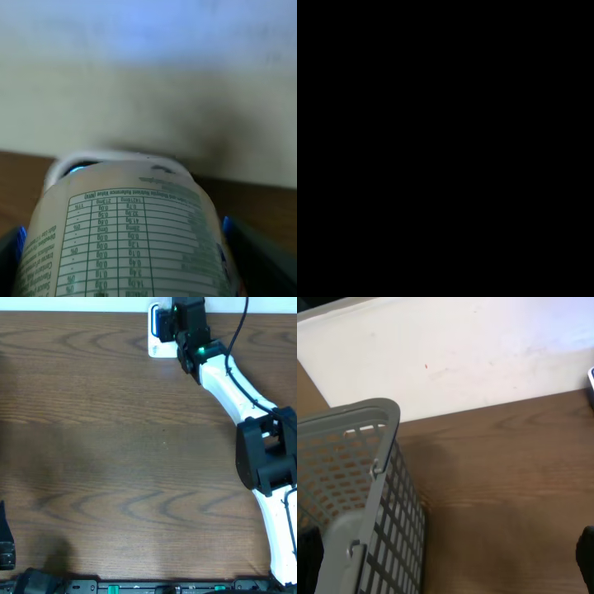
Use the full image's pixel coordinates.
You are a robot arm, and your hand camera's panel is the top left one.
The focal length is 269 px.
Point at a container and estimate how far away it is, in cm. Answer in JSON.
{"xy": [127, 239], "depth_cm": 6.6}
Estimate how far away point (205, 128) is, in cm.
17.5
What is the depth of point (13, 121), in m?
0.213
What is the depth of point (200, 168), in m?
0.209
